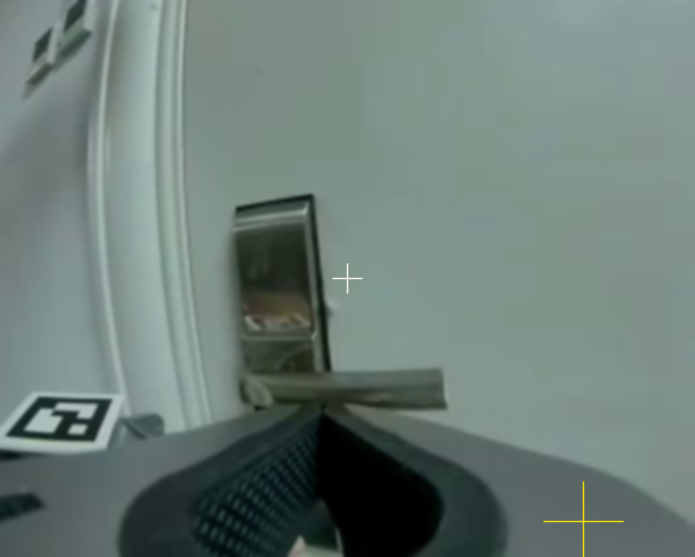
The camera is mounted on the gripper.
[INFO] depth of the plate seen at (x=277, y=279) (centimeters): 24
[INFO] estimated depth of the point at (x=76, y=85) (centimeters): 30
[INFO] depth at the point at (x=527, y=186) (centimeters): 19
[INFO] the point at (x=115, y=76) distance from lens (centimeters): 25
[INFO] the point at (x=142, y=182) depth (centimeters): 26
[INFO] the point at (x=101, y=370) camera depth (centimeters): 32
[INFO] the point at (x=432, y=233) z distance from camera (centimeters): 21
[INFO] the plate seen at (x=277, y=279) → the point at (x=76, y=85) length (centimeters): 40
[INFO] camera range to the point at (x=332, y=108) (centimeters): 22
